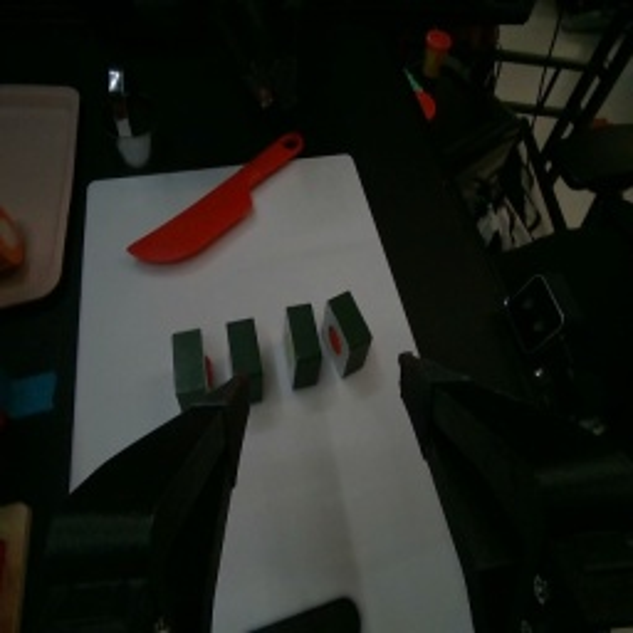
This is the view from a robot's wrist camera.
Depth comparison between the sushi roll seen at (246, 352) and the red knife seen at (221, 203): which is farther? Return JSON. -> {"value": "red knife"}
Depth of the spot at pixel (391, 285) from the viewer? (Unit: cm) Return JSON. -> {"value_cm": 36.9}
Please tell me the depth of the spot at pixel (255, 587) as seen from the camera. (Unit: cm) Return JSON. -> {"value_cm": 24.6}
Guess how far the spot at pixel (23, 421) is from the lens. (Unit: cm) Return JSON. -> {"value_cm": 27.2}
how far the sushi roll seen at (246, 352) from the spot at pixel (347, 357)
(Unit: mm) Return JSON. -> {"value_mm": 77}
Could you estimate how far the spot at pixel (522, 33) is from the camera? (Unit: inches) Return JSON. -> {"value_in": 73.2}
